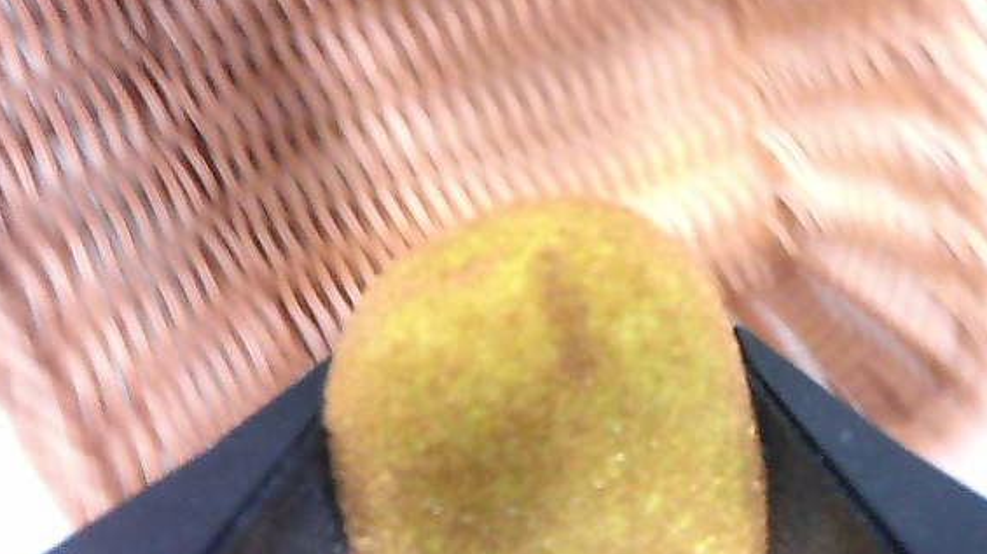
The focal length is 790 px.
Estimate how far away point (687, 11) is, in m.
0.192
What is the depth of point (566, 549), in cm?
8.1
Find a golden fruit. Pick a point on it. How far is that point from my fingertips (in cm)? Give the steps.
Where the fingertips would meet: at (561, 353), depth ≈ 12.3 cm
Golden fruit: at (545, 397), depth ≈ 8.1 cm
Ahead = object depth − fingertip depth = 8.1 − 12.3 = -4.2 cm
Right of the fingertips ≈ -0.2 cm
Down from the fingertips ≈ -0.6 cm
Straight-line distance = √(ahead² + right² + down²) = √((-4.2)² + (-0.2)² + (-0.6)²) = 4.2 cm
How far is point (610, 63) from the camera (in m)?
0.196
